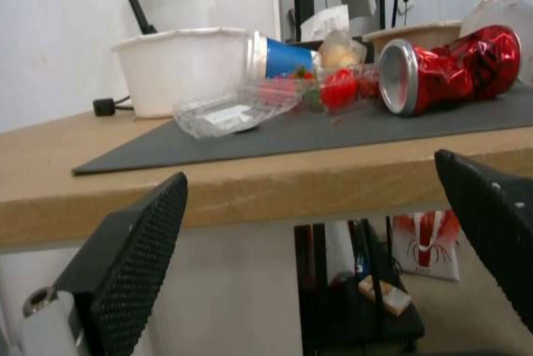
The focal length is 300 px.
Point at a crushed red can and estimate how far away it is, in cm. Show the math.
Pixel: (476, 66)
Endpoints: (378, 80), (520, 60)
Size in pixels = √((520 - 378)² + (80 - 60)²) = 143 px
True size ≈ 13.2 cm
Depth = focal length · true size / size in pixels = 300 · 13.2 / 143 = 27.7 cm
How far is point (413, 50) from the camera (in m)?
0.255
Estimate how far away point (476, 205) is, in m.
0.097
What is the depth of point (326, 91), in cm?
31.8
